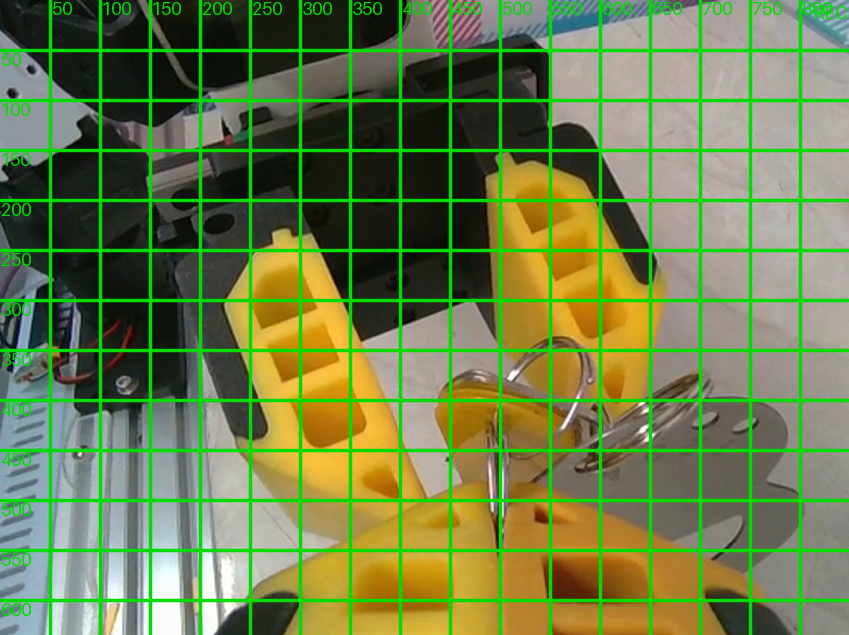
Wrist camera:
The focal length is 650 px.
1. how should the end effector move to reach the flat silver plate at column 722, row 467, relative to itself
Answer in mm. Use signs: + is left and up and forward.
[-34, 4, 7]
